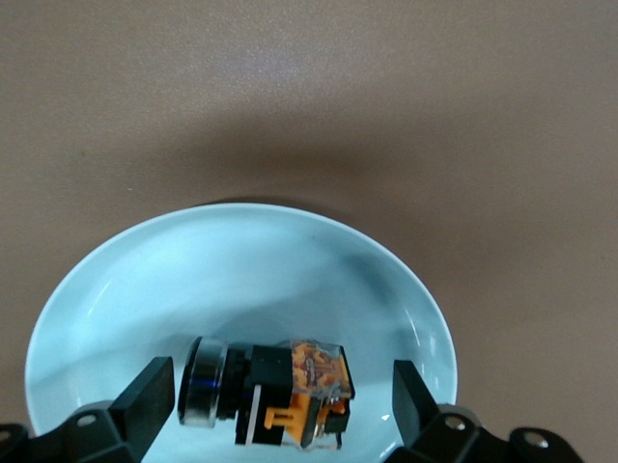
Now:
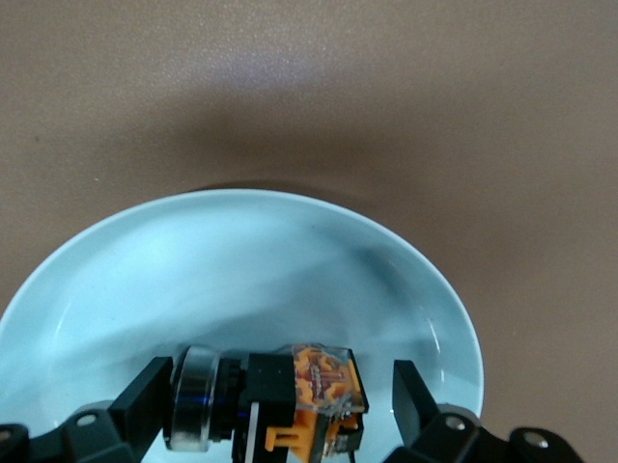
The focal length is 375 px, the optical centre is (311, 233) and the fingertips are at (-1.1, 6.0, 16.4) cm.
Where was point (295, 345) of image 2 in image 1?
[294, 341]
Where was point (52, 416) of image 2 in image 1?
[76, 393]
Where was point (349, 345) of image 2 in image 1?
[340, 342]
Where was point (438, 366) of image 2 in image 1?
[419, 361]
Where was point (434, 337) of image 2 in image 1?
[415, 337]
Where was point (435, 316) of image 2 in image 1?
[416, 320]
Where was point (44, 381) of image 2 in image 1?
[72, 362]
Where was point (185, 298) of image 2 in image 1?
[200, 294]
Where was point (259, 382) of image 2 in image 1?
[261, 369]
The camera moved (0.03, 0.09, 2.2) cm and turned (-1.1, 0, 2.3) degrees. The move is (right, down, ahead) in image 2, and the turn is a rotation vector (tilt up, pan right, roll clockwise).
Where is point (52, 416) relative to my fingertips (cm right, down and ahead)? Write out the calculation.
Match in image 1: (76, 393)
Lens distortion: small
Corrected for the turn = (76, 393) rotated by (1.1, 0, -2.3) degrees = (84, 394)
Disparity in x = 84 - 52 = 32 px
Pixels from centre = 84 - 311 = -227 px
Depth = (focal length · move right - pixels from centre · move ahead) / disparity = (375 · 0.03 - (-227) · 2.2) / 32 = (11.25 - (-499.4)) / 32 = 510.65 / 32 = 16.0 cm
Right of the camera ≈ -11.2 cm
Down from the camera ≈ 7.9 cm
Offset = (right, down, depth) - fingertips = (-11.2, 7.9, 16.0) - (-1.1, 6.0, 16.4) = (-10.1, 1.9, -0.4) cm
Between the fingers? no
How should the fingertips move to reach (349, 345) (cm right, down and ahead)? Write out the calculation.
Match in image 1: (340, 342)
Lens distortion: small, but the point shifts too little to triangulate reliably
Estimated depth ≈ 15.7 cm
Right of the camera = (x - centre x) · depth / focal length = (349 - 311) · 15.7 / 375 = 1.6 cm
Down from the camera = (y - centre y) · depth / focal length = (345 - 233) · 15.7 / 375 = 4.7 cm
Offset = (right, down, depth) - fingertips = (1.6, 4.7, 15.7) - (-1.1, 6.0, 16.4) = (2.7, -1.3, -0.7) cm
Between the fingers? maybe
